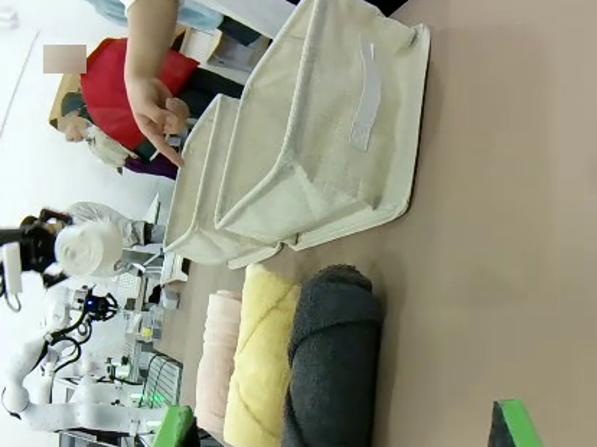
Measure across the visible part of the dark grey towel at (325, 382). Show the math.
True size ≈ 7.6 cm
Edge pixels: (290, 379), (373, 387)
Size in pixels = sqrt((373 - 290)^2 + (387 - 379)^2) = 83 px
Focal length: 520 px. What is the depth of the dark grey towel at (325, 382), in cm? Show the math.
Distance from the camera = focal length * true size / size in pixels = 520 * 7.6 / 83 = 47.6 cm
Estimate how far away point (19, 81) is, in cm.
477.2
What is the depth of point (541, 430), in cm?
31.0
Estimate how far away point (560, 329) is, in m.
0.315
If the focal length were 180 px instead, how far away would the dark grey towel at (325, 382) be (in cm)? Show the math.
Distance from the camera = focal length * true size / size in pixels = 180 * 7.6 / 83 = 16.5 cm
